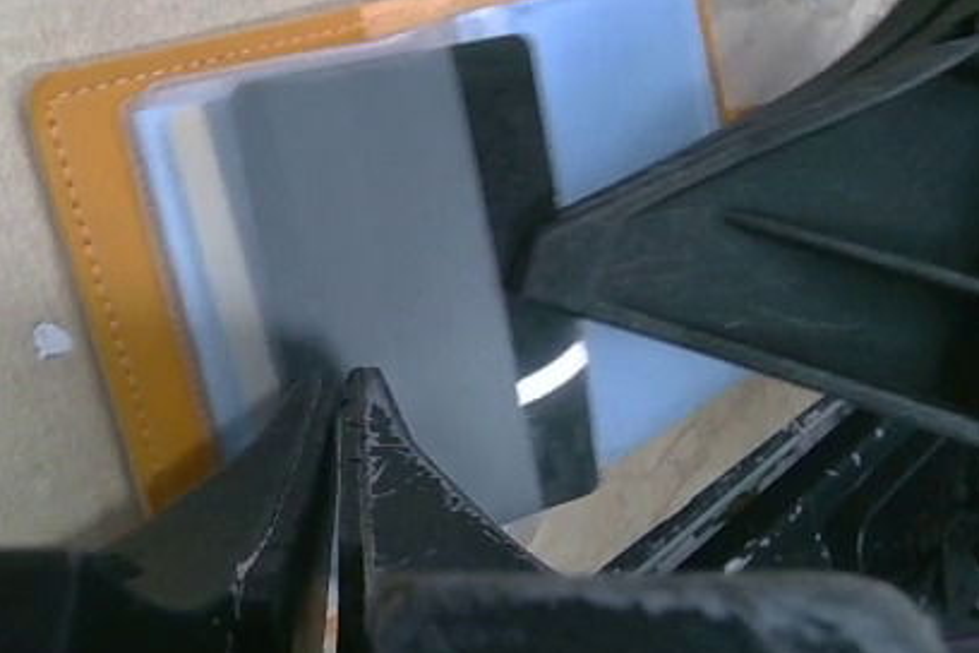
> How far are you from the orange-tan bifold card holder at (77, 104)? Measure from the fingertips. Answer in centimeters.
5.9 centimetres
